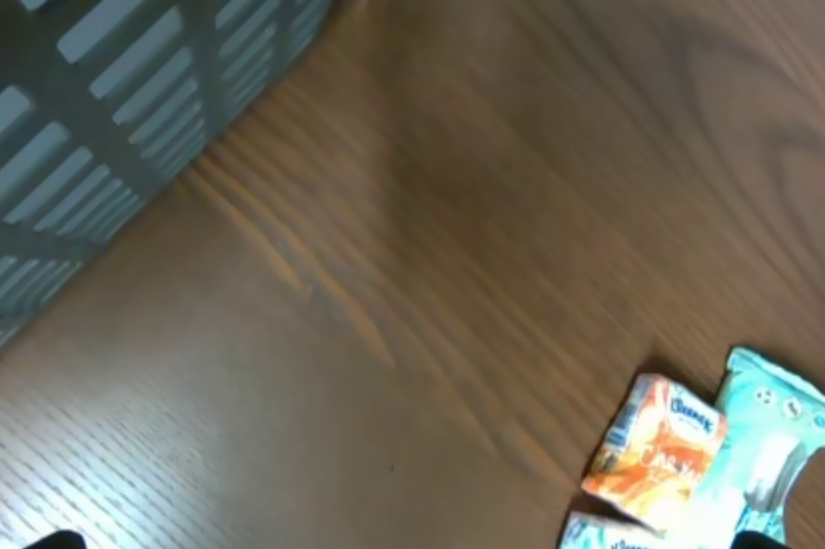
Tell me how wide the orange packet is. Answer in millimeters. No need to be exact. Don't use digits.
fifty-one millimetres
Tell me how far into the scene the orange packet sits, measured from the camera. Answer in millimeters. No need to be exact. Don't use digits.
three hundred forty-one millimetres
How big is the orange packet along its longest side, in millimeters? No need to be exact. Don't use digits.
seventy-three millimetres
